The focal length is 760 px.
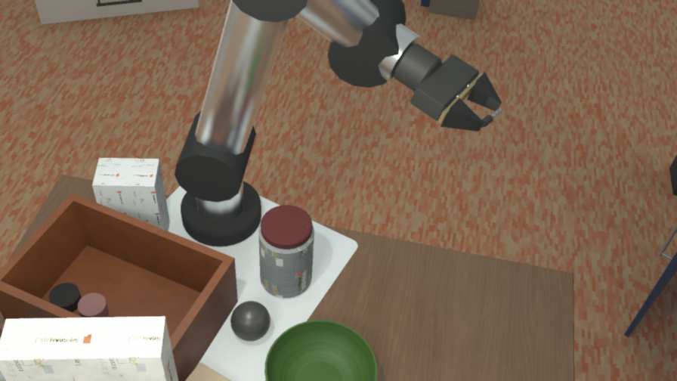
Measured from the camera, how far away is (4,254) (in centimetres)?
211.9

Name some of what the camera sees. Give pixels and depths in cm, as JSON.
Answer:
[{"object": "cylinder", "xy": [93, 306], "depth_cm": 120.2}, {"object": "ball", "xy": [250, 320], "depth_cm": 117.0}, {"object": "jar", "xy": [285, 251], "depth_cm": 117.3}, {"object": "cap", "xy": [66, 296], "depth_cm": 122.0}]

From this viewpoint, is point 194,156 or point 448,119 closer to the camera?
point 448,119

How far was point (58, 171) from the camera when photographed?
2.336 m

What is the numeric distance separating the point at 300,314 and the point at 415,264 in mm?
227

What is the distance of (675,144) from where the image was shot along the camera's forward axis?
2.575m

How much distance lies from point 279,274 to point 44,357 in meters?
0.427

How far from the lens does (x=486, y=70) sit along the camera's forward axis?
278.3cm

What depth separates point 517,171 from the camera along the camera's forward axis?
96.41 inches

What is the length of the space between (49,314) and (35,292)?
141 mm

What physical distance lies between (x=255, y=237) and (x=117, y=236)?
9.33 inches

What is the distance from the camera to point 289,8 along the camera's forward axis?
958 mm

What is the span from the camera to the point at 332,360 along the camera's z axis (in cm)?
119.3

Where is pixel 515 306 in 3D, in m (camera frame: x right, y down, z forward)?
(0.299, 0.196, 1.287)

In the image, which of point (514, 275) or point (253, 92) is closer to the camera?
point (253, 92)

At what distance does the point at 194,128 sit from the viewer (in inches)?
48.85

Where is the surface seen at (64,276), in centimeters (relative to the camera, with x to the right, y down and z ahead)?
(-45.6, 14.3, 127.1)

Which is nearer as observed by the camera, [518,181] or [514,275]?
[514,275]
